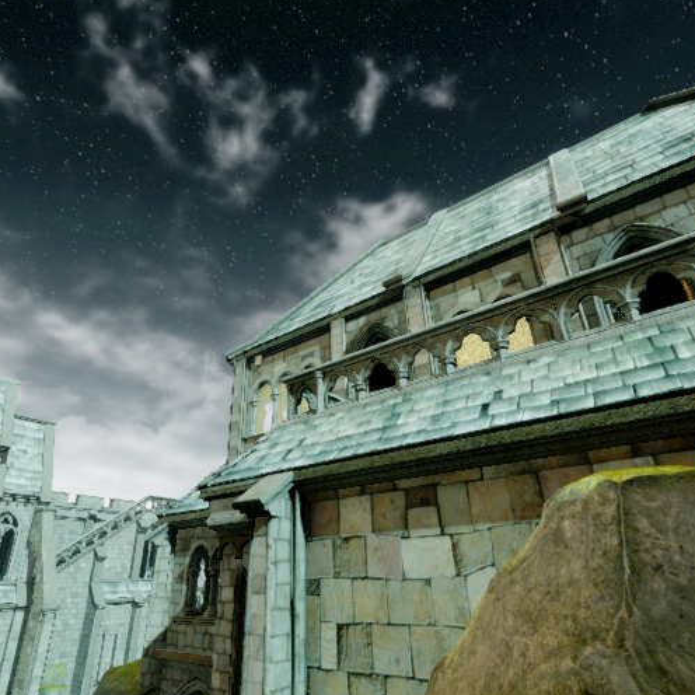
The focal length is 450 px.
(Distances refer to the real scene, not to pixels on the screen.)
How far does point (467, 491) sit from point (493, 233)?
806 centimetres

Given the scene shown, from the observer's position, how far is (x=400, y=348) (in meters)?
9.28

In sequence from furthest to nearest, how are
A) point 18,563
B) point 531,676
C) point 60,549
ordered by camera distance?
point 60,549 → point 18,563 → point 531,676

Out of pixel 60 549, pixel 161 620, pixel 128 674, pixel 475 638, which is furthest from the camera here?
pixel 60 549

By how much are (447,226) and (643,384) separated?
1150cm

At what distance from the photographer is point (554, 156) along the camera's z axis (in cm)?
1607

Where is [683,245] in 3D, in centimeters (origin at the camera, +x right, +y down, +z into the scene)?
(489, -147, 691)

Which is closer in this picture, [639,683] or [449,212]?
[639,683]

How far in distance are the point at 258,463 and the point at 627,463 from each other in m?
6.39

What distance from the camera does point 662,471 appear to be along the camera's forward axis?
3538 mm

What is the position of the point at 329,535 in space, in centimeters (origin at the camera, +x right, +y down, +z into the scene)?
(-32, 323, 754)

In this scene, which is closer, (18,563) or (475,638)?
(475,638)

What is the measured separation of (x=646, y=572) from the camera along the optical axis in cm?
303

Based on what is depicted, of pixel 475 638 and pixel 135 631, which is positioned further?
pixel 135 631

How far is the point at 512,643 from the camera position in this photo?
11.7 ft

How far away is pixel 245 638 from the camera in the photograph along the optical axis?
685cm

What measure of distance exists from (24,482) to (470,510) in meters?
34.5

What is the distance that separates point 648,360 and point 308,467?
531 centimetres

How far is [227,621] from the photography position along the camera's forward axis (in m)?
8.19

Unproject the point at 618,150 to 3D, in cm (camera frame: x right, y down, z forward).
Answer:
(743, -540, 1301)

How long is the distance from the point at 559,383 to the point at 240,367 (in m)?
11.5

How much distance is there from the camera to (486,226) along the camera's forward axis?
1331cm

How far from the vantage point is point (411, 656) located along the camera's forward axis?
6.10 meters
